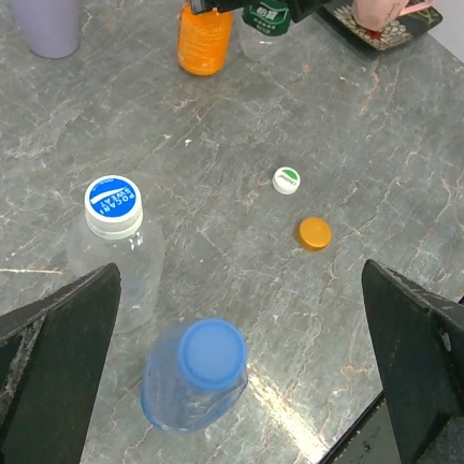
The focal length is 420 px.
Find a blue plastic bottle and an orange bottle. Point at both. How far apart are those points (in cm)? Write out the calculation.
Blue plastic bottle: pixel (194, 371), depth ~ 18.7 cm
Orange bottle: pixel (204, 32), depth ~ 49.4 cm
Gap across the image ~ 28.9 cm
Depth gap = 49.4 - 18.7 = 30.7 cm
Straight-line distance = sqrt(gap across the image**2 + depth gap**2) = sqrt(28.9**2 + 30.7**2) = 42.2 cm
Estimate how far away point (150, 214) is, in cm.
45.9
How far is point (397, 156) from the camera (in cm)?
57.7
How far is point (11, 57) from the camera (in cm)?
51.6
